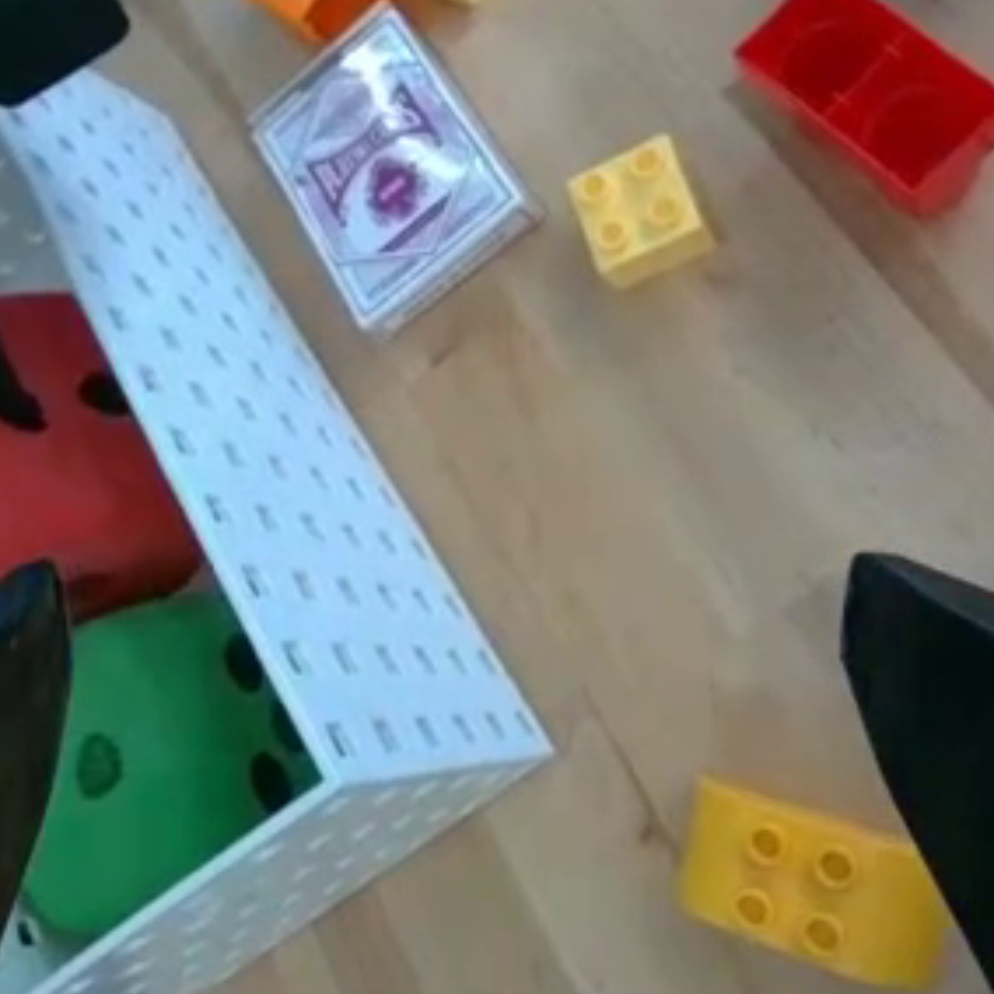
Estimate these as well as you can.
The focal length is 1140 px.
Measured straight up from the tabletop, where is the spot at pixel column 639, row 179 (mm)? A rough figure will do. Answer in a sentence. Its height is 20 millimetres.
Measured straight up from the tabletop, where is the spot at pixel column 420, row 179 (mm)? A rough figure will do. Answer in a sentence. Its height is 18 millimetres.
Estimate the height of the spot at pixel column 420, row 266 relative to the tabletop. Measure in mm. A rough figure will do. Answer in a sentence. It's 18 millimetres up.
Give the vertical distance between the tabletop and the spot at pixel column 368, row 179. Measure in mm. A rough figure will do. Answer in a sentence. Its height is 19 millimetres.
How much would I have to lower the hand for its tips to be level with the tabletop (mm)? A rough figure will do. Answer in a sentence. The drop is 218 millimetres.
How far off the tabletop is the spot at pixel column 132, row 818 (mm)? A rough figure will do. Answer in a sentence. It's 83 millimetres up.
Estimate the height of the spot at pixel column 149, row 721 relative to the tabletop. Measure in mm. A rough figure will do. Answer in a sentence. It's 82 millimetres up.
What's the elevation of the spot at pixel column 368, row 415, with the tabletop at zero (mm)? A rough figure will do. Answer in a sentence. It's 0 millimetres up.
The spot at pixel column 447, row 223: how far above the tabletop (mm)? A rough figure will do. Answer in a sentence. It's 19 millimetres up.
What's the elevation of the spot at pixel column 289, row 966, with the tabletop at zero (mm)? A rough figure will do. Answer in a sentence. It's 0 millimetres up.
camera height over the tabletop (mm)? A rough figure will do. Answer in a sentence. The camera is at 320 millimetres.
